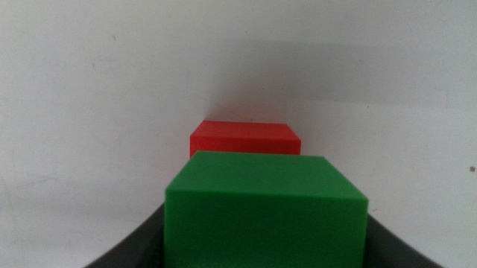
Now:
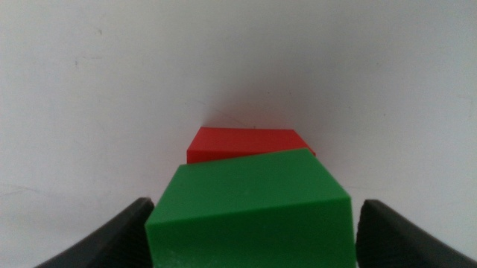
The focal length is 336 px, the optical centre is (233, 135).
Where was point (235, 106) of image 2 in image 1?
[234, 101]
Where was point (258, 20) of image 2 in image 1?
[252, 25]
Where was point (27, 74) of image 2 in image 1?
[50, 76]
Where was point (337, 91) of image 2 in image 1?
[324, 86]
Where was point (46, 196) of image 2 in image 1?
[66, 184]
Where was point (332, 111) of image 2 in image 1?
[320, 104]
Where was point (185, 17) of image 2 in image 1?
[189, 23]
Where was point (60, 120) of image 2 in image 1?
[79, 116]
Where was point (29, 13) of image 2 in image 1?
[52, 21]
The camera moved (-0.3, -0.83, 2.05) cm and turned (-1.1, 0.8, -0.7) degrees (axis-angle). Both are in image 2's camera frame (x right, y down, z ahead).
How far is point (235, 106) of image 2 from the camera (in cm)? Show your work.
In image 1: (234, 101)
Lens distortion: small
Corrected for the turn = (234, 101) rotated by (1.1, -0.8, 0.7) degrees = (230, 94)
Disparity in y = 94 − 106 = -12 px
Pixels from centre = 94 − 135 = -41 px
Depth = (focal length × move down − pixels from centre × move ahead) / disparity = (336 × (-0.83) − (-41) × 2.05) / (-12) = (-278.88 − (-84.05)) / (-12) = -194.83 / (-12) = 16.2 cm
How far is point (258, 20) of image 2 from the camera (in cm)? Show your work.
In image 1: (252, 25)
Lens distortion: small
Corrected for the turn = (252, 25) rotated by (1.1, -0.8, 0.7) degrees = (249, 18)
Disparity in x = 249 − 258 = -9 px, too small to triangulate
Depth ≈ 16.0 cm
